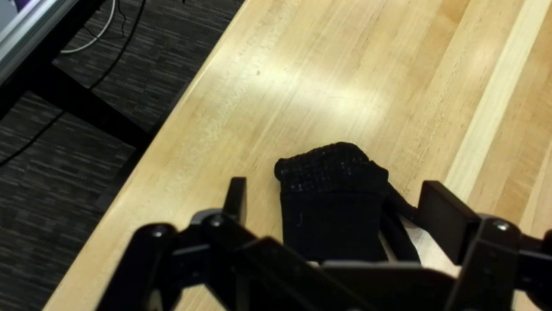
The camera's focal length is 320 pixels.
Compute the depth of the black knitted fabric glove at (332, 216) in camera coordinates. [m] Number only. 0.25
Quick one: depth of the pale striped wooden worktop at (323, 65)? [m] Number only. 0.32
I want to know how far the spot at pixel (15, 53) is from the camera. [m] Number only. 0.39
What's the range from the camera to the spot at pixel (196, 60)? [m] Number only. 1.31
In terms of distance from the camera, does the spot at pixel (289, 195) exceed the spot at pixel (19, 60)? No
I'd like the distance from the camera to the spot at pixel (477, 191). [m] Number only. 0.30
